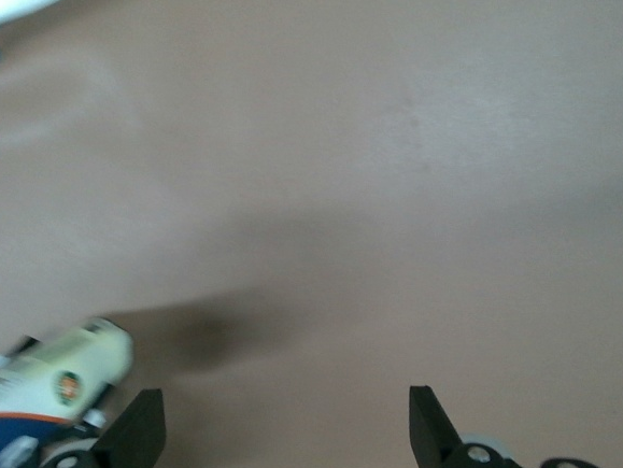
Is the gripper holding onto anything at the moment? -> Nothing between its jaws
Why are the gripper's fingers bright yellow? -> They aren't yellow; they're black.
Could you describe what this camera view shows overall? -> The view looks onto a mostly bare, plain beige-grey surface with soft shadows. Two dark gripper fingers poke in along the bottom edge, and a blurry, pale rounded object with an orange stripe and a dark blue part sits at the lower left. A bit of something pale also shows in the top left corner.
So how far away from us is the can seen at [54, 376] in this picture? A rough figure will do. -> Approximately 0.35 m.
